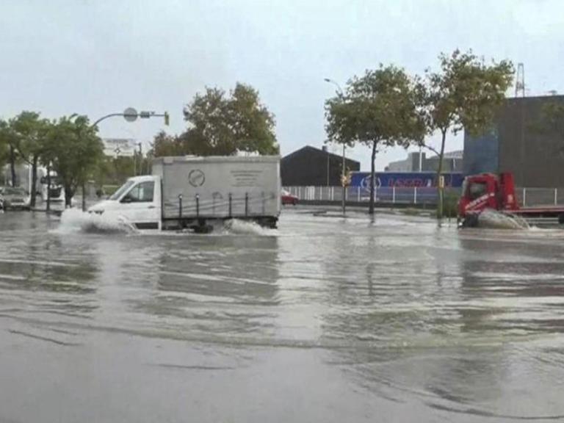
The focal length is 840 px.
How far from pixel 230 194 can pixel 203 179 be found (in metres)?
1.08

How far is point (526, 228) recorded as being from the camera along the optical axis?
1295 inches

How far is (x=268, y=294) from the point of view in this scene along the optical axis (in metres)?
12.8

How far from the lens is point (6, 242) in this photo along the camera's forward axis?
22.6 meters

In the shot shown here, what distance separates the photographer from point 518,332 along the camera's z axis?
9.74m

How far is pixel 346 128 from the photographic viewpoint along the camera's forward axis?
53.2 m

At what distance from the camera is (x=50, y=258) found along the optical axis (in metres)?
18.2

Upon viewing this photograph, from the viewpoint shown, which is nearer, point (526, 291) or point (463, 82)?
point (526, 291)

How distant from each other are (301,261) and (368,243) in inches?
235

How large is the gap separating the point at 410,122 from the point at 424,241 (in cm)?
2264

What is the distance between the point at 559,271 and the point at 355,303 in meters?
6.85

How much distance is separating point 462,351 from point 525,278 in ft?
24.1

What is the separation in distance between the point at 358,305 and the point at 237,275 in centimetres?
402

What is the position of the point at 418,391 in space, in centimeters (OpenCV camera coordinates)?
(113, 149, 699)

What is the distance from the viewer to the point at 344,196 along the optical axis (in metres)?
63.3

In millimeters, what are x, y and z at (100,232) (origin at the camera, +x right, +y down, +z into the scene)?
(-5769, 667, 26911)

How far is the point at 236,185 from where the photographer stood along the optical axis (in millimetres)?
28884

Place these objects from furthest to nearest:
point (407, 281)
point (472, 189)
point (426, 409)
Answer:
point (472, 189) > point (407, 281) > point (426, 409)

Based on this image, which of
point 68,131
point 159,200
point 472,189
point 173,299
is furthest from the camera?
point 68,131

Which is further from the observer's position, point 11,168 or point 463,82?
point 11,168

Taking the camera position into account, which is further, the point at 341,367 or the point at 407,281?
the point at 407,281

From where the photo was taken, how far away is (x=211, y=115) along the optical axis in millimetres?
58824

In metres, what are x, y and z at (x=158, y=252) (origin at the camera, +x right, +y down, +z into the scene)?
(-2.87, 0.97, 19.70)
